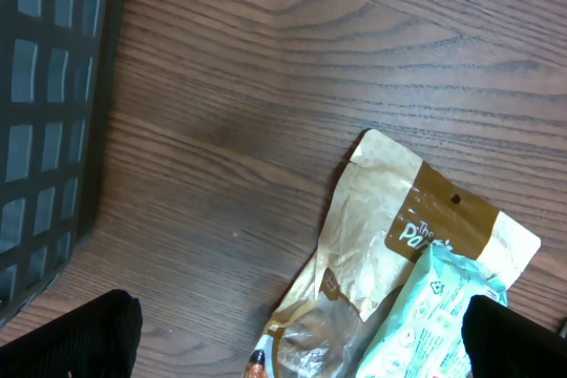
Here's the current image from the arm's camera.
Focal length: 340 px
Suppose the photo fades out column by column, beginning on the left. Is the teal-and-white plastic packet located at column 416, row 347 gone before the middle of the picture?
no

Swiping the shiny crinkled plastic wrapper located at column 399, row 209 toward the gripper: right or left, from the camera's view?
left

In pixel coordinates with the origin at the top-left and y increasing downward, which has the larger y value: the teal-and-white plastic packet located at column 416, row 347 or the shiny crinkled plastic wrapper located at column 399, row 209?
the teal-and-white plastic packet

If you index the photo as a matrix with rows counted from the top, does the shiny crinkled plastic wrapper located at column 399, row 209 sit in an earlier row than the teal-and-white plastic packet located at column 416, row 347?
yes

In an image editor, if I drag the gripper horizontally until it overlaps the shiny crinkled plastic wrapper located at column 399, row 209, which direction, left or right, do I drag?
right

